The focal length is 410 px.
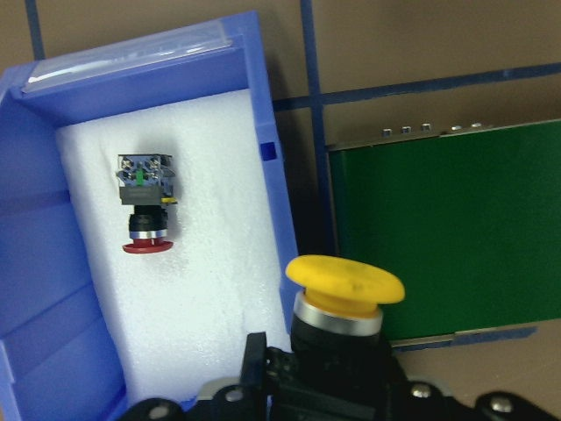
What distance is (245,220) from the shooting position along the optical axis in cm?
34.2

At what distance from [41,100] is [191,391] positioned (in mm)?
269

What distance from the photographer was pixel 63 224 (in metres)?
0.333

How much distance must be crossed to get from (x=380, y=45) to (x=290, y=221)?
20.6cm

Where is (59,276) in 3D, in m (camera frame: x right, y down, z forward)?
(-0.173, 0.050, 0.315)

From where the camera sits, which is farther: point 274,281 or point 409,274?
point 274,281

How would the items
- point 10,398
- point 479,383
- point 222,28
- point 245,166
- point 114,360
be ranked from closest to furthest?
point 10,398
point 222,28
point 245,166
point 114,360
point 479,383

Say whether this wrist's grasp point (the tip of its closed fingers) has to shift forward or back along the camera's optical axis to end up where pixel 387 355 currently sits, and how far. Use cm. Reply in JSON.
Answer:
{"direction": "back", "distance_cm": 2.4}

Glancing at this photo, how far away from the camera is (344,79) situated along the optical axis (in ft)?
1.165

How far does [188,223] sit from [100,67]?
0.447 feet

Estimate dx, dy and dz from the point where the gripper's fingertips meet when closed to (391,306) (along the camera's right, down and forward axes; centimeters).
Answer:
(6.9, 1.4, 14.6)

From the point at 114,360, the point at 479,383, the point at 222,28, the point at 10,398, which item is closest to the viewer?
the point at 10,398

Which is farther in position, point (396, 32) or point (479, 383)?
point (479, 383)

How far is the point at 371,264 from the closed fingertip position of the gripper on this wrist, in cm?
15.4

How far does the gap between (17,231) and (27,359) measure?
0.086 metres

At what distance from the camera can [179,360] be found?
0.357 m

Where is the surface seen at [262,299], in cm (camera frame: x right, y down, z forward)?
(-1.7, 7.5, 34.9)

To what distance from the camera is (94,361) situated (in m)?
0.338

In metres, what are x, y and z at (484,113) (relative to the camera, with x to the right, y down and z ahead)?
(0.176, -0.086, 0.356)

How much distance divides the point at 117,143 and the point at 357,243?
212 millimetres

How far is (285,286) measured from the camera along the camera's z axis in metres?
0.209

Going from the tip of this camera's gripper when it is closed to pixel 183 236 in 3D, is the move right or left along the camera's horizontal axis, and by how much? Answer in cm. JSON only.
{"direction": "left", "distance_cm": 9.7}

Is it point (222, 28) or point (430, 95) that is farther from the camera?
point (430, 95)

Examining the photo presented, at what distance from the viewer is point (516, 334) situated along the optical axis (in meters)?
0.383

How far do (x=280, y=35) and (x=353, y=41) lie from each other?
63mm

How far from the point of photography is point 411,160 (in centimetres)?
29.3

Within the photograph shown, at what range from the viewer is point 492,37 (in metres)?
0.347
